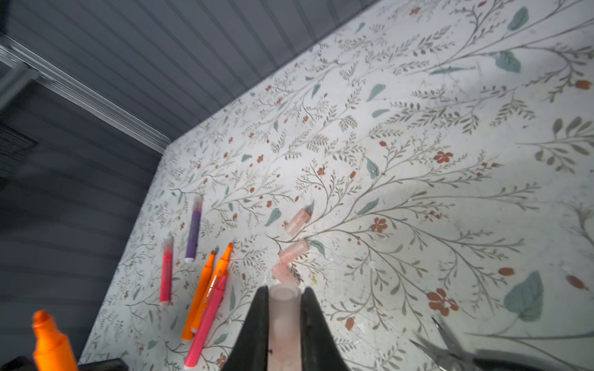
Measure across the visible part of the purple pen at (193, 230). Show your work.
True size ≈ 13.3 cm
Opposite edges: (189, 260), (199, 196)
Size in pixels = √((199 − 189)² + (260 − 196)²) = 65 px
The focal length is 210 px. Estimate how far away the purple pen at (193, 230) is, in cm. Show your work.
Distance from the camera = focal length × true size ÷ size in pixels = 210 × 13.3 ÷ 65 = 43.0 cm
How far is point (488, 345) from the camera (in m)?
0.143
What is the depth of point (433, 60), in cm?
26.4
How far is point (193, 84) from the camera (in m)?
0.597
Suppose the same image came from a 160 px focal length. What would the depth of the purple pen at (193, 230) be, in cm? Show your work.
Distance from the camera = focal length × true size ÷ size in pixels = 160 × 13.3 ÷ 65 = 32.7 cm
